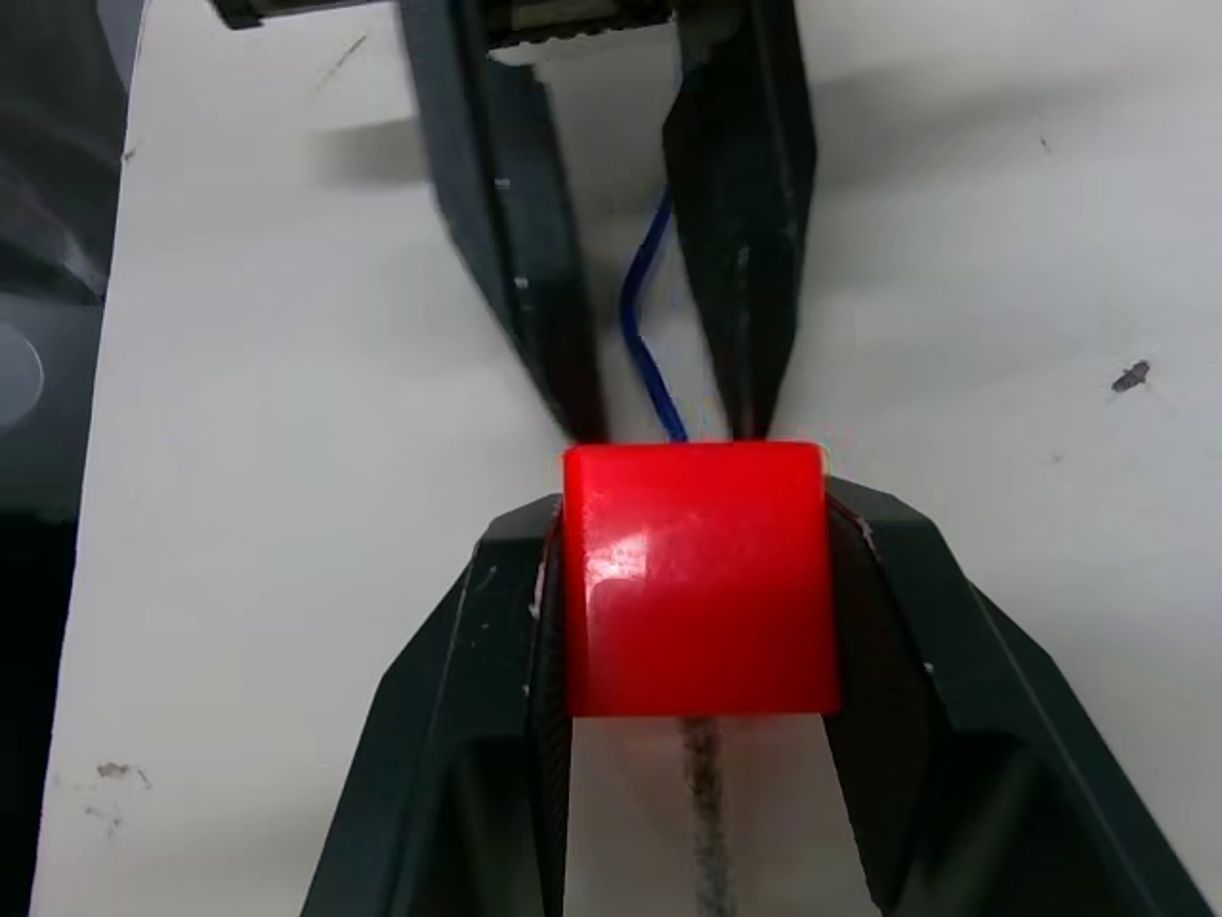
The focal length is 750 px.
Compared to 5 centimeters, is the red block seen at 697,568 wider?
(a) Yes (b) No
b

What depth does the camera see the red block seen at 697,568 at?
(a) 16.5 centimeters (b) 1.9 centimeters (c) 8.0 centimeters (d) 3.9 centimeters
c

